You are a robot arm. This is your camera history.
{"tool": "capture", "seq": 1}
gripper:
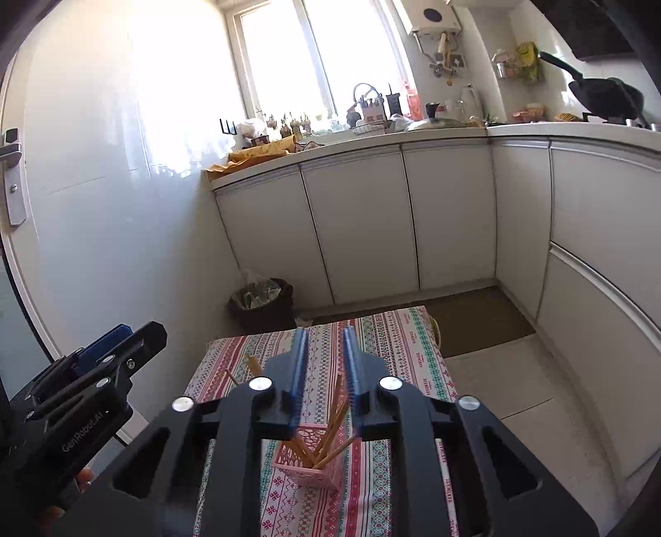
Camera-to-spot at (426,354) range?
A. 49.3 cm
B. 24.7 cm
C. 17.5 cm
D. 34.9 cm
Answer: A
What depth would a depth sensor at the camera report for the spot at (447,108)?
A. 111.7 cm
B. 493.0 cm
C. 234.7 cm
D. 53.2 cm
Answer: A
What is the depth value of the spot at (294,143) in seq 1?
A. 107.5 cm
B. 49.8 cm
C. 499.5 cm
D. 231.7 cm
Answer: A
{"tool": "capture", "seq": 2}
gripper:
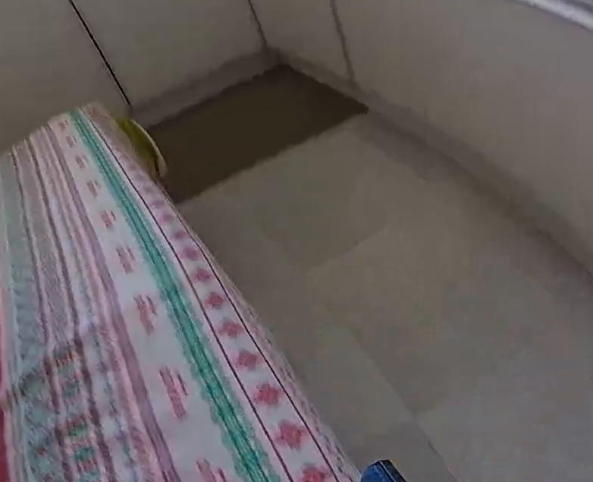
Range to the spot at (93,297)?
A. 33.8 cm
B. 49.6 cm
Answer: A
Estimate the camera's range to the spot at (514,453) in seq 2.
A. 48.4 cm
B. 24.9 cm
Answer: A
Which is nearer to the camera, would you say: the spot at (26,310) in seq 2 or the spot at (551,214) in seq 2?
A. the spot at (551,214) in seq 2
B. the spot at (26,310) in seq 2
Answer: B
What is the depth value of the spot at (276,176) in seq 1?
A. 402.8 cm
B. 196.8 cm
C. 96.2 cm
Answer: C
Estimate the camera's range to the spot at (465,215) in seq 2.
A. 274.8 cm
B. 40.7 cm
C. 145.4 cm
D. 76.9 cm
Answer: D
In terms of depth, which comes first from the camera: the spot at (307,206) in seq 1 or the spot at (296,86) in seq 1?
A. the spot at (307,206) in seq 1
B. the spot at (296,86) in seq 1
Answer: A
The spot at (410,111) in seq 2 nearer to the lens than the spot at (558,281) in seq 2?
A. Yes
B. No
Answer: B
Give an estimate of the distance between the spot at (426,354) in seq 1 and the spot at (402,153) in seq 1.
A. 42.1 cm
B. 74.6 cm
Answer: B
